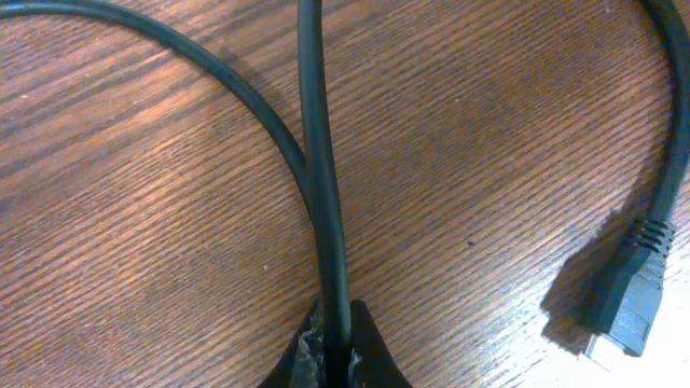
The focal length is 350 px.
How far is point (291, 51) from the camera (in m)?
0.114
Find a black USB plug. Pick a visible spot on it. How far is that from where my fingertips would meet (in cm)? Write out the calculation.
Where the fingertips would meet: pixel (342, 318), depth ≈ 9.5 cm
Black USB plug: pixel (626, 295), depth ≈ 9.4 cm
Ahead = object depth − fingertip depth = 9.4 − 9.5 = -0.1 cm
Right of the fingertips ≈ 7.7 cm
Down from the fingertips ≈ -0.6 cm
Distance = √(ahead² + right² + down²) = √((-0.1)² + 7.7² + (-0.6)²) = 7.7 cm
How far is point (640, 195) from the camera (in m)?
0.109
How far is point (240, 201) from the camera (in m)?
0.105
